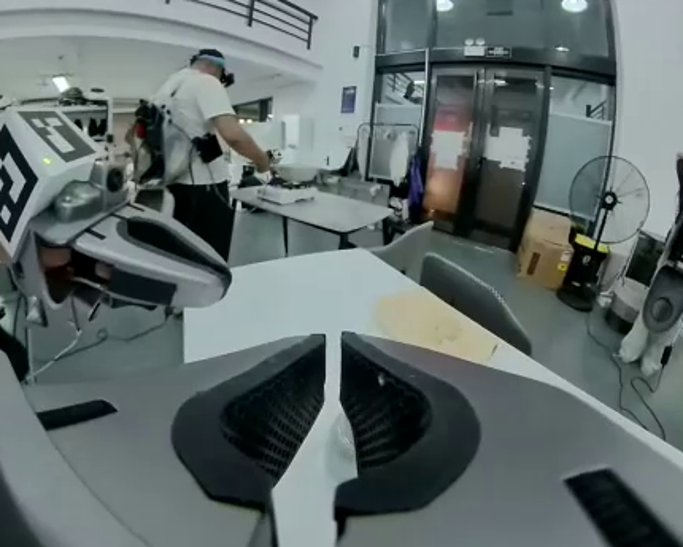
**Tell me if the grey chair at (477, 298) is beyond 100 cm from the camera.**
No

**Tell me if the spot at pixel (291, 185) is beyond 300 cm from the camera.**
No

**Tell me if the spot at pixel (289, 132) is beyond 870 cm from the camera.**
No

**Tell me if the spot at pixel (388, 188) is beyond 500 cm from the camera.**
No

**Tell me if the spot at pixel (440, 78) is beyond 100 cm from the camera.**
Yes

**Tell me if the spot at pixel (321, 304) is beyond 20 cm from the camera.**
Yes

